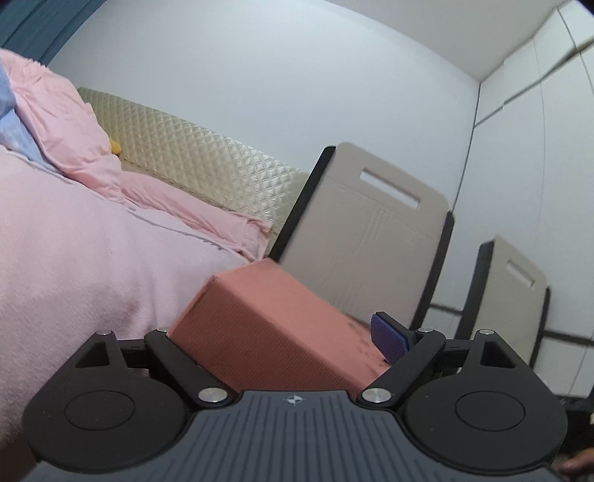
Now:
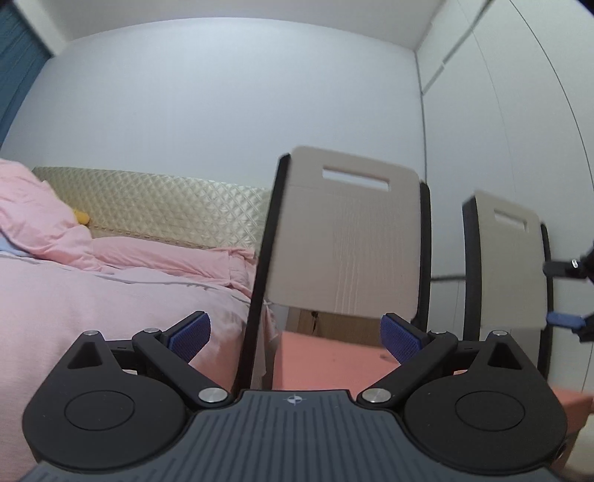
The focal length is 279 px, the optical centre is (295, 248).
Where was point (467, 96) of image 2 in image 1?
[516, 143]
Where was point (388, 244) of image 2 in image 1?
[401, 260]
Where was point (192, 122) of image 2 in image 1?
[246, 86]
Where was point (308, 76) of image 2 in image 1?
[370, 76]
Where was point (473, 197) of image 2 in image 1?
[493, 241]
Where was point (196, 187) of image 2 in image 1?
[233, 148]
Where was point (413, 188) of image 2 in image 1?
[440, 214]
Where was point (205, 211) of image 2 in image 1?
[235, 174]
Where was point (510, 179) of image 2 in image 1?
[532, 235]
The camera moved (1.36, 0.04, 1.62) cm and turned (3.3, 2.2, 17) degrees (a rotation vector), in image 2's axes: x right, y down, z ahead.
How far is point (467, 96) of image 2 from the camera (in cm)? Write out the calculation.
Same point in image 1: (516, 143)
Lens distortion: too large to triangulate
Depth ≈ 104.0 cm
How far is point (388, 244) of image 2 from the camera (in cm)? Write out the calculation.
Same point in image 1: (401, 260)
Lens distortion: too large to triangulate
Depth ≈ 51.8 cm
